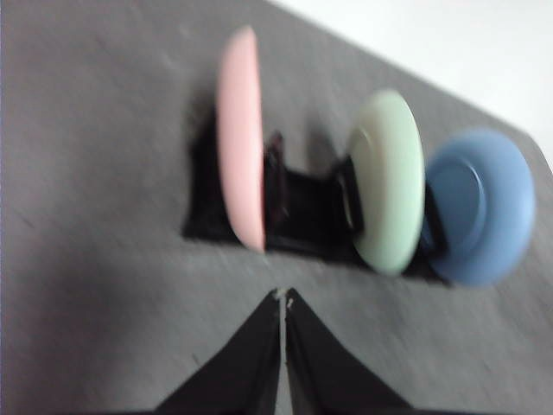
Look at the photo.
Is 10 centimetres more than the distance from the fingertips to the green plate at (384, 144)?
nope
